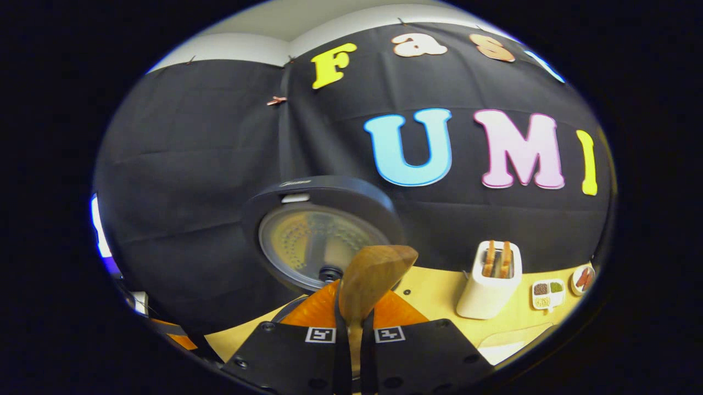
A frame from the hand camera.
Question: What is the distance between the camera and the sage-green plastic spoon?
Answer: I can't answer that: there isn't a sage-green plastic spoon in the photo.

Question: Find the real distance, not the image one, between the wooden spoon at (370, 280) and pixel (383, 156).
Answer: 0.583 m.

